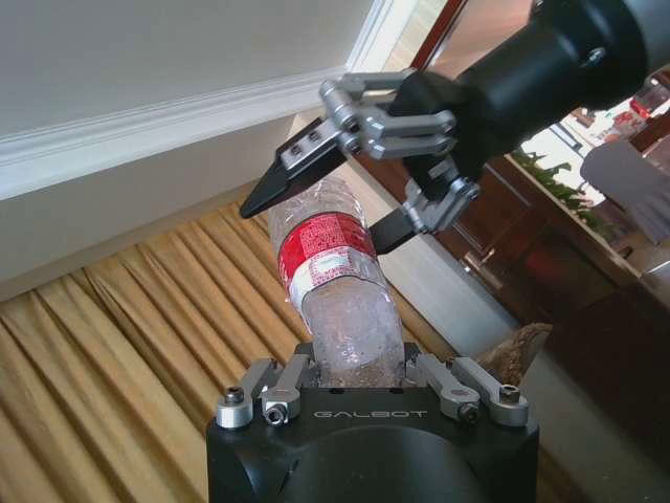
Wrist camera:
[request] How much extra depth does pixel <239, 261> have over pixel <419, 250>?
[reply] Roughly 0.44 meters.
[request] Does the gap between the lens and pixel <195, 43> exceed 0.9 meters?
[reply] Yep.
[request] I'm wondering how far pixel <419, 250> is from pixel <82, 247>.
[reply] Roughly 1.74 meters.
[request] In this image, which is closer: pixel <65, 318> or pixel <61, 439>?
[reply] Pixel <61, 439>.
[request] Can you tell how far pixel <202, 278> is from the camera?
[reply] Roughly 2.54 meters.
